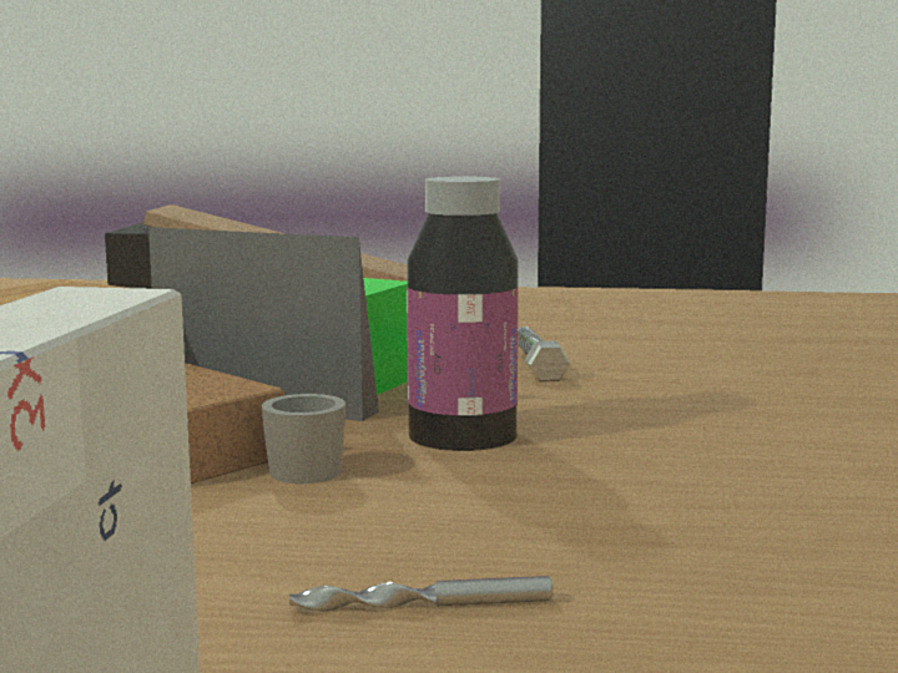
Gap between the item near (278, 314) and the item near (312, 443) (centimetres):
5.8
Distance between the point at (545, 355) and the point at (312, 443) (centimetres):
18.4
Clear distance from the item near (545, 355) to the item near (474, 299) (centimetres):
7.5
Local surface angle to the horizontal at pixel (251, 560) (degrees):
0
